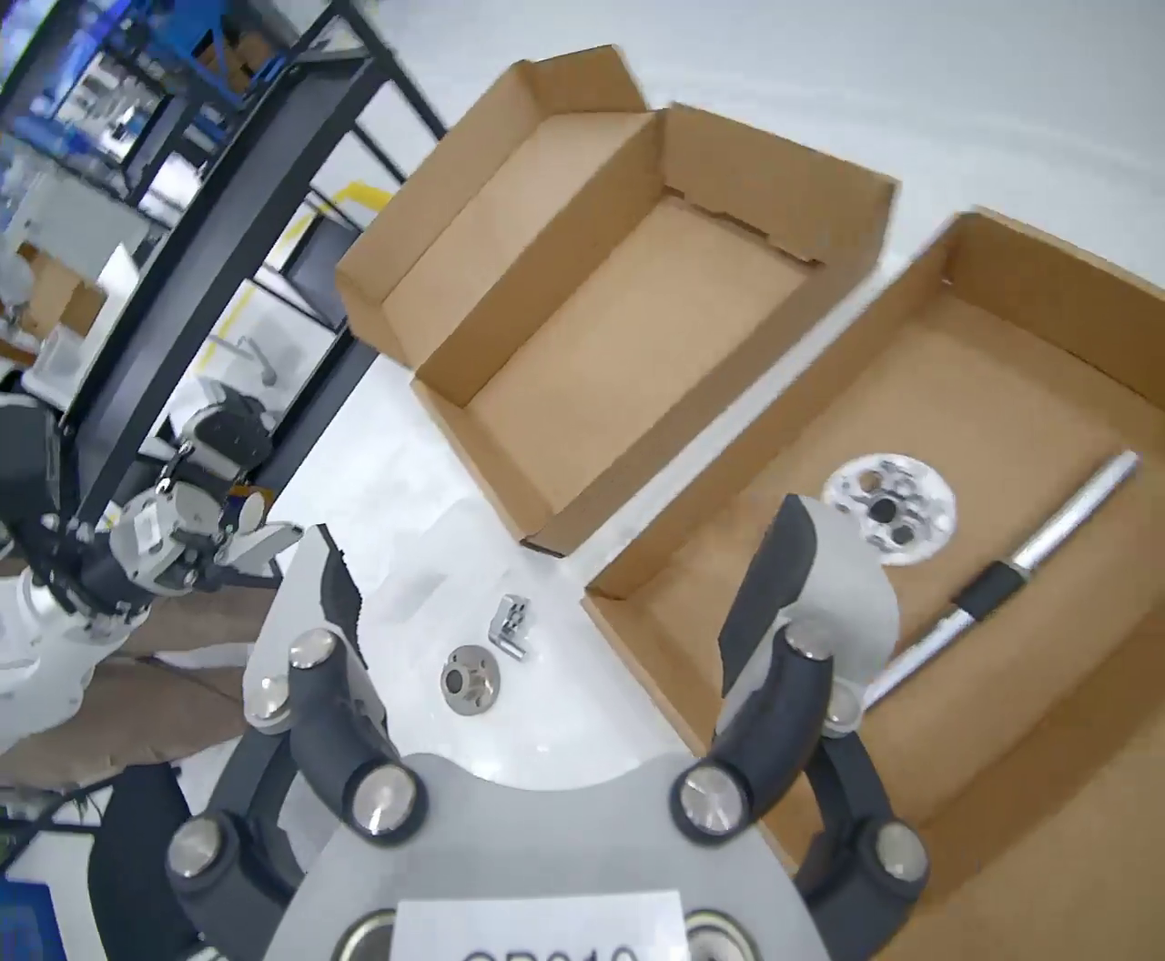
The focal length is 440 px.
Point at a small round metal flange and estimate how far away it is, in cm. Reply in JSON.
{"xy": [464, 680], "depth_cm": 35.3}
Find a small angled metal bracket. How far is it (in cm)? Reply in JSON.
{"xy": [512, 627], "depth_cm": 35.8}
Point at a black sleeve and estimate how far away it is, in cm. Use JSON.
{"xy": [990, 591], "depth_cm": 22.9}
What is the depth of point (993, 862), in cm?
16.5
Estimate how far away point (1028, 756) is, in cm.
20.0
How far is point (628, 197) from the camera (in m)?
0.39
